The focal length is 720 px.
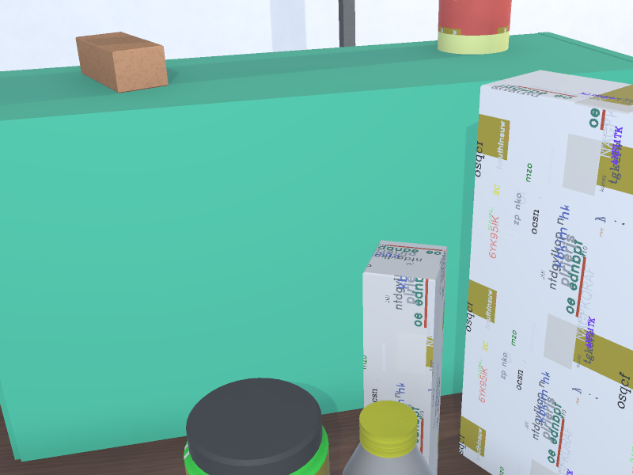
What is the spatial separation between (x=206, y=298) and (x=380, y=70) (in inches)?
8.46

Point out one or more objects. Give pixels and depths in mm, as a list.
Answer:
- box [122, 61]: 496 mm

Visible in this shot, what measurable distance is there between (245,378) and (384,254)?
20.4 centimetres

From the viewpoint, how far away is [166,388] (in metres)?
0.546

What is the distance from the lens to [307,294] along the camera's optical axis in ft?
1.765

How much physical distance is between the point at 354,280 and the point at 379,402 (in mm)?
165

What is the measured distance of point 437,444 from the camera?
1.518 feet

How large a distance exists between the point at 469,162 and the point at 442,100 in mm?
53

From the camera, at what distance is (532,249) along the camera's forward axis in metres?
0.430

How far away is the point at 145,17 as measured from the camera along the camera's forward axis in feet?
8.346

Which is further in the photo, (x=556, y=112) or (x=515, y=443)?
(x=515, y=443)

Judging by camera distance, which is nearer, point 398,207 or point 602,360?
point 602,360

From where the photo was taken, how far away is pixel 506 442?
49.5cm

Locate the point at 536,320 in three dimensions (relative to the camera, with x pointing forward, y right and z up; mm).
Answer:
(443, 135, -51)

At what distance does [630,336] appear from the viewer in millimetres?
395

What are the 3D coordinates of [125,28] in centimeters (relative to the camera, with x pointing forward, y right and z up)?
(254.4, -67.5, 73.6)

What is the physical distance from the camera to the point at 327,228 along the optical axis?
520 mm

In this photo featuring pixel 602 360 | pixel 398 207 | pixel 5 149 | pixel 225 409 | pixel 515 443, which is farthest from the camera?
pixel 398 207
